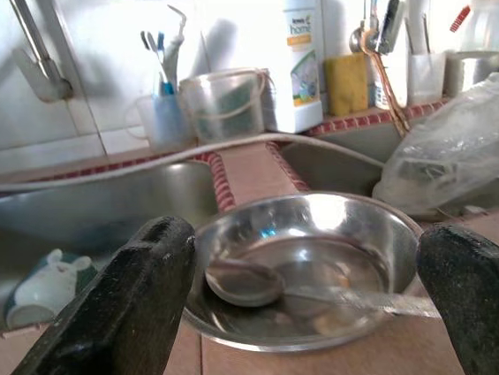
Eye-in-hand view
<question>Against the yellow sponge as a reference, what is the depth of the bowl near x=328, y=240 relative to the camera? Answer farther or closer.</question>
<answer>closer</answer>
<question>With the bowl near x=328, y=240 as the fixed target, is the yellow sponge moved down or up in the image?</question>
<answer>down</answer>
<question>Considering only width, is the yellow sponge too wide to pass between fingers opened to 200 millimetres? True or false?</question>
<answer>false</answer>
